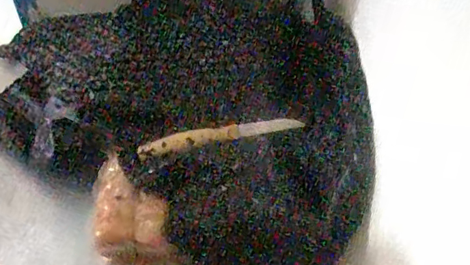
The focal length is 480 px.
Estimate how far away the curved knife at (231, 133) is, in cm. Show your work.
Edges: (137, 152), (296, 119)
Actual size parallel to the image plane ≈ 15.4 cm
Apparent size = sqrt((296 - 137)^2 + (152 - 119)^2) = 162 px
Depth = focal length * actual size / apparent size = 480 * 15.4 / 162 = 45.6 cm
